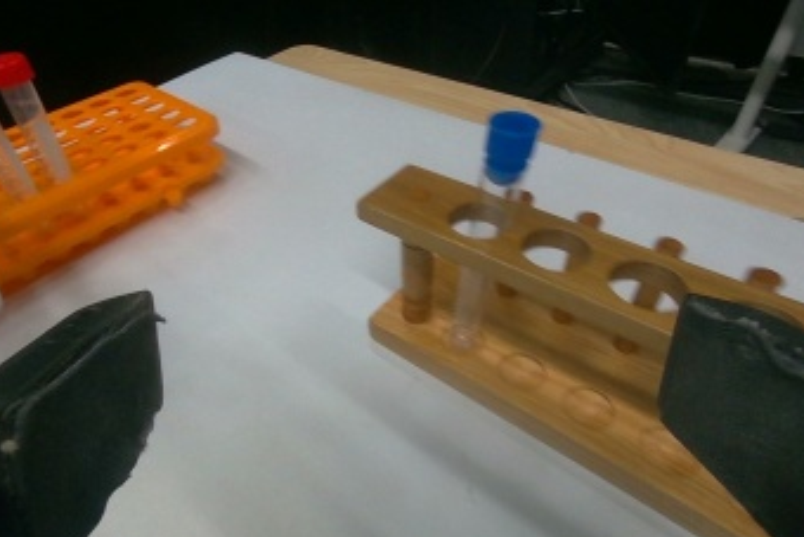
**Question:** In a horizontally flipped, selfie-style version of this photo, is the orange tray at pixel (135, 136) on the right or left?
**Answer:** Right.

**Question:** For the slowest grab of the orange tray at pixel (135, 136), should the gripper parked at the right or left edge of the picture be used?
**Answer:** Right.

